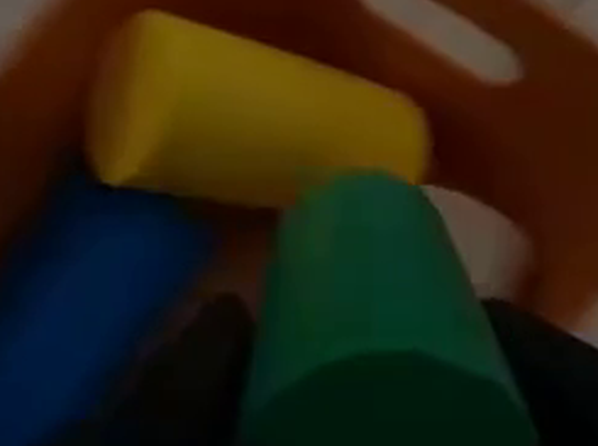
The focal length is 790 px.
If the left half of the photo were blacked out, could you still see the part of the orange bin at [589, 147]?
Yes.

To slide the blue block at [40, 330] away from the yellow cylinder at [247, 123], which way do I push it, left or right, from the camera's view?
Left.

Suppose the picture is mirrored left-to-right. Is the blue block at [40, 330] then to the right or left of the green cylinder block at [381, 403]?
Right.

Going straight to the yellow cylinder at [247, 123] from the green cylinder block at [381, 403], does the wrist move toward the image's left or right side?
Left.

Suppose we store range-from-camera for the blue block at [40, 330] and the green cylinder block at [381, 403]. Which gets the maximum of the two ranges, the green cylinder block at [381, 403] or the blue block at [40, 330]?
The blue block.

